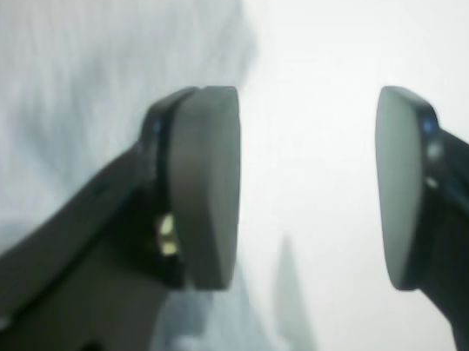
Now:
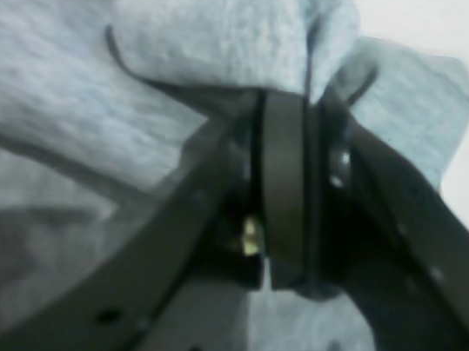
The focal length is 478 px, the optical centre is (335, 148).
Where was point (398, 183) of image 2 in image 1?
on the gripper
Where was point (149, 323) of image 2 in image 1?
on the gripper
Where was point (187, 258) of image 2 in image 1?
on the gripper
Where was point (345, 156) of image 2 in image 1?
on the gripper
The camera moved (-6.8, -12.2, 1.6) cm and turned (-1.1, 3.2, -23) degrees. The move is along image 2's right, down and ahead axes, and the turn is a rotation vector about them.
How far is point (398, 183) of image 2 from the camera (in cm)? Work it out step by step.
Match in image 1: it moves with the camera, so can't triangulate
Depth by eye ~ 8.4 cm
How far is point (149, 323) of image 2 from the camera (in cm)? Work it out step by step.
Match in image 1: it moves with the camera, so can't triangulate
Depth by eye ~ 5.7 cm
